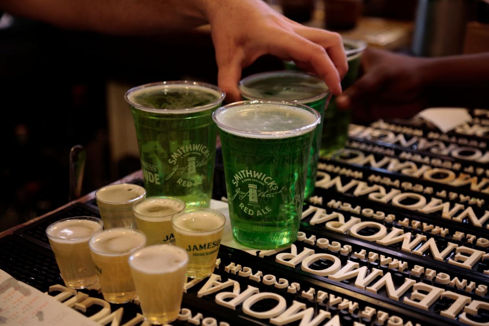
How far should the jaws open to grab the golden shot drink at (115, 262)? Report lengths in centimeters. 4.3 cm.
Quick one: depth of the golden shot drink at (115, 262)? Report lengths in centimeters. 63.4 cm.
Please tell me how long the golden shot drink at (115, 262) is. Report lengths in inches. 2.5 in.
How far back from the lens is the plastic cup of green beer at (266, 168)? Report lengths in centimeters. 68.4 cm.
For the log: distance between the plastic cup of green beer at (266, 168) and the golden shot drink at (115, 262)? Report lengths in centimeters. 15.4 cm.
